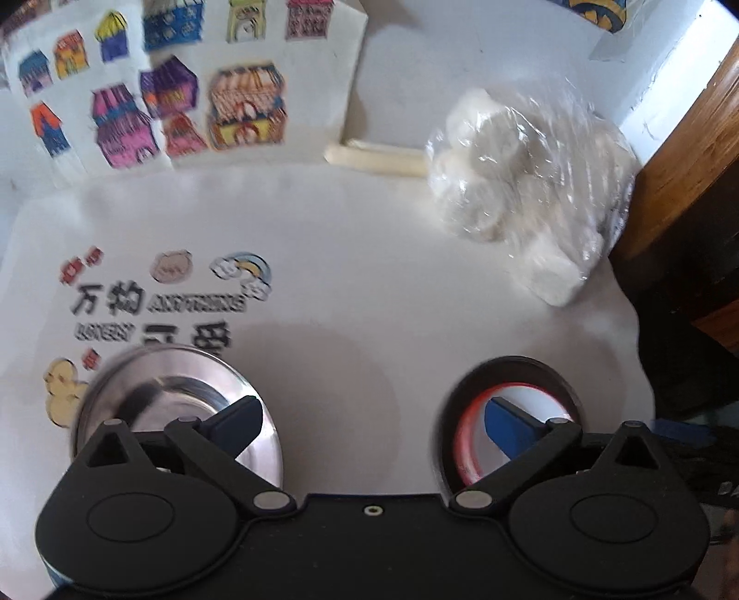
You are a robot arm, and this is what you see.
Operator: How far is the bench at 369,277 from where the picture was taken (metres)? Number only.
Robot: 0.299
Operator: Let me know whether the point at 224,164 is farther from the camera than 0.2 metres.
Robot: yep
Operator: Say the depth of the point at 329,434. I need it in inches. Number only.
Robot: 9.4
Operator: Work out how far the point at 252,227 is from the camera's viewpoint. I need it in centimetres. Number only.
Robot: 30.1
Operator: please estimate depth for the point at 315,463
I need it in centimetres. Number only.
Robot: 22.8
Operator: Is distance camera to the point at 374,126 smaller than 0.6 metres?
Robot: yep
